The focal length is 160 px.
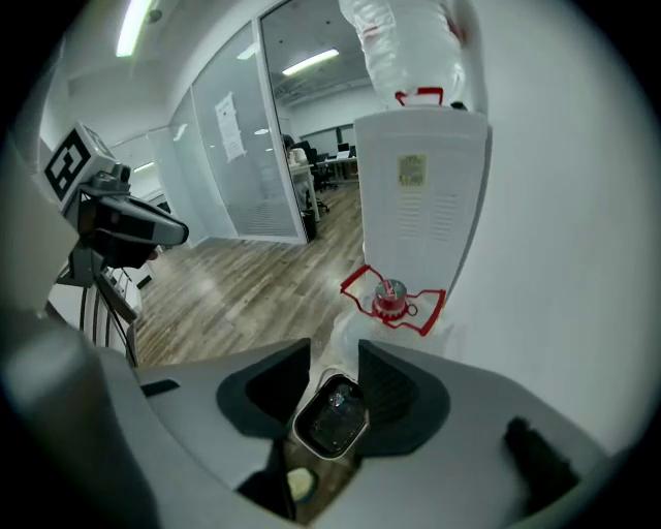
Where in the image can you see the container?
[332,418]

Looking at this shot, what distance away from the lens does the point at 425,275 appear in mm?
427

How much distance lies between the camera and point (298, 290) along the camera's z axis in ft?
3.562

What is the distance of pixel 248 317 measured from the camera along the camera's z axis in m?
0.937

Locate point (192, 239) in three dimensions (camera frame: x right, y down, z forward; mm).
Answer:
(-2830, -511, 2430)

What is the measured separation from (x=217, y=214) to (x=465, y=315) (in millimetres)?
2991

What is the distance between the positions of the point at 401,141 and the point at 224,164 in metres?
2.073

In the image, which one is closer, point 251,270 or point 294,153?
point 251,270

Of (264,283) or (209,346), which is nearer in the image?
(209,346)

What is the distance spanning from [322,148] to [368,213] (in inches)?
189.44

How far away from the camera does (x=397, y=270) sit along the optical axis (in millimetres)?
459

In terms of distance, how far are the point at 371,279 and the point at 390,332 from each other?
0.814ft

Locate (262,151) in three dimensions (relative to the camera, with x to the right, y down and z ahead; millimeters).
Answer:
(-666, -1035, 1164)

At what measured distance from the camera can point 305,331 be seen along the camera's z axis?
0.821 metres

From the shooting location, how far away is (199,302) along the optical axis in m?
1.119

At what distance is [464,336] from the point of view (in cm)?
27.3

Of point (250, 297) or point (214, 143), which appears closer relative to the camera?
point (250, 297)

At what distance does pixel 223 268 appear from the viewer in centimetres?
152.8
